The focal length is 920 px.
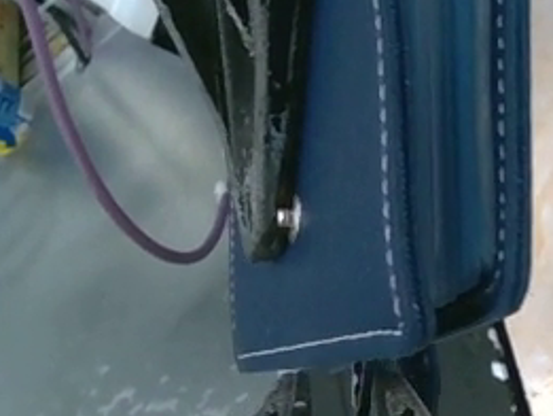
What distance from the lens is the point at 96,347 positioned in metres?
0.626

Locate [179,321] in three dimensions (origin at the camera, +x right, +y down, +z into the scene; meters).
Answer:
(-0.059, 0.071, 0.574)

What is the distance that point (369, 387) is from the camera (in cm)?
14.0

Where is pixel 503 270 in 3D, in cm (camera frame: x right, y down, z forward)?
(2.8, 0.8, 11.0)

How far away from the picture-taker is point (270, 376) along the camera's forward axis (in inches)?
19.54

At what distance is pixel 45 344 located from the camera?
67.3cm

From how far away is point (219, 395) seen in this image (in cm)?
52.0

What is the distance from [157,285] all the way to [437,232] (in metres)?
0.502

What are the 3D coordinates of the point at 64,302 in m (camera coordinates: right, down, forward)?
(-0.151, 0.069, 0.679)

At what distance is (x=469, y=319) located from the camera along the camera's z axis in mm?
114

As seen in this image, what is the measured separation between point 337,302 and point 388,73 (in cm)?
3.6

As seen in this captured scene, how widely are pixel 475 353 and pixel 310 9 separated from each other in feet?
0.974

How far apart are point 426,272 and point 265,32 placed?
5.6 cm

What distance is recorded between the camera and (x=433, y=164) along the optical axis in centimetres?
11.7

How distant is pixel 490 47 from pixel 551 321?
0.307 metres

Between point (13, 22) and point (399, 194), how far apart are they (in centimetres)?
89.7

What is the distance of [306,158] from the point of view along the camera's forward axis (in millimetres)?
151

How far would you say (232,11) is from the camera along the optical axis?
0.168 m
